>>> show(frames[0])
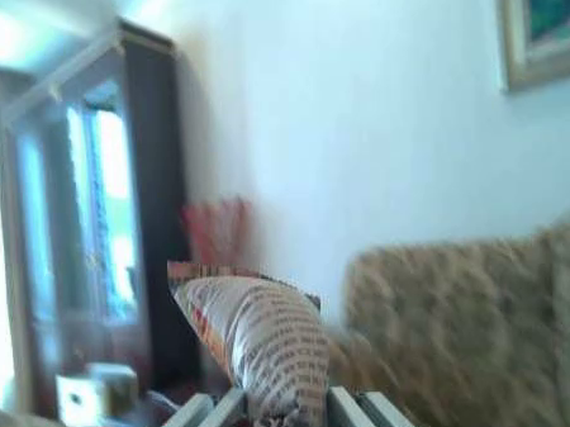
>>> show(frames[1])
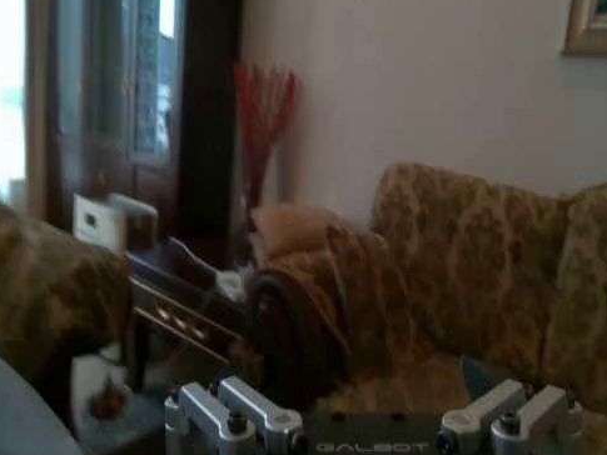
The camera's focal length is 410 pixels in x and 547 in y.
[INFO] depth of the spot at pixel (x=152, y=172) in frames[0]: 248 cm
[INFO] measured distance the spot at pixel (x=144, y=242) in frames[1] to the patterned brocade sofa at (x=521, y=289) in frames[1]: 180 cm
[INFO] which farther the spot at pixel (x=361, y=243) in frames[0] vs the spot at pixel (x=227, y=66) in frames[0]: the spot at pixel (x=227, y=66) in frames[0]
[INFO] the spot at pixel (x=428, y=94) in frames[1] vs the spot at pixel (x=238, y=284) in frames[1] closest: the spot at pixel (x=238, y=284) in frames[1]
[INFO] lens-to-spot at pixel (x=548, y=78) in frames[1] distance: 162 cm
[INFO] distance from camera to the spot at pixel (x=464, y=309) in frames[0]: 152 cm
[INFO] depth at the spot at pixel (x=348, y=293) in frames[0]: 176 cm
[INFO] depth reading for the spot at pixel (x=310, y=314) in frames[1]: 125 cm
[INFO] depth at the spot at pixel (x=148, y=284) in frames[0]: 236 cm
